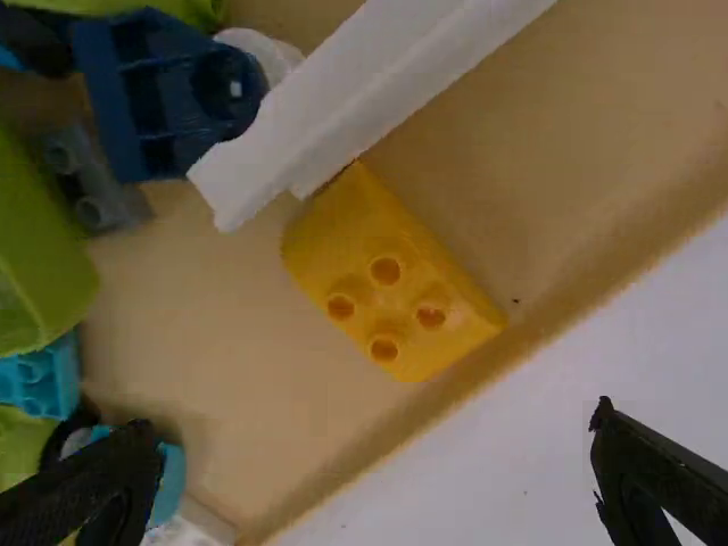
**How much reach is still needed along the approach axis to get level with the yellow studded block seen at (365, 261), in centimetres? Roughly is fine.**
3 cm

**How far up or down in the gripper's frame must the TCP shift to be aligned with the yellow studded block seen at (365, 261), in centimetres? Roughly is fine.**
up 3 cm

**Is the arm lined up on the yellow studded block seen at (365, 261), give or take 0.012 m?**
nope

